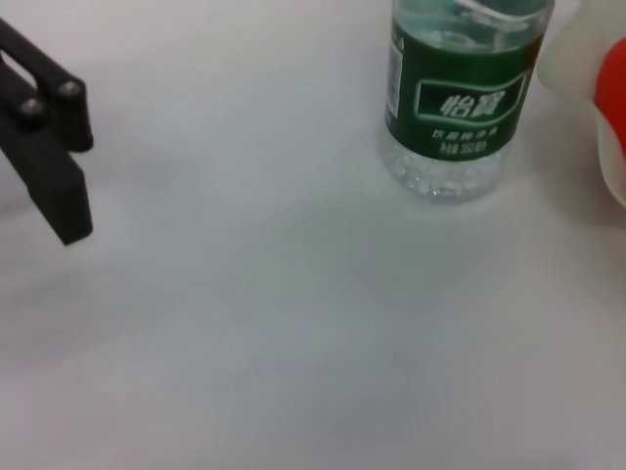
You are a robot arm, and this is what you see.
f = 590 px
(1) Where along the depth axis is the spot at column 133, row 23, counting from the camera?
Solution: 37.4 centimeters.
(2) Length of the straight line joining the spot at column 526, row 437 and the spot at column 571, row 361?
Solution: It's about 3.6 centimeters.
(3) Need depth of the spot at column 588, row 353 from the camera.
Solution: Maybe 22.8 centimeters.
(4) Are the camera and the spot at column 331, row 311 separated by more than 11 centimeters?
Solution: Yes
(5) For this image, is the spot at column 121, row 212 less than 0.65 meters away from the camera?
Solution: Yes
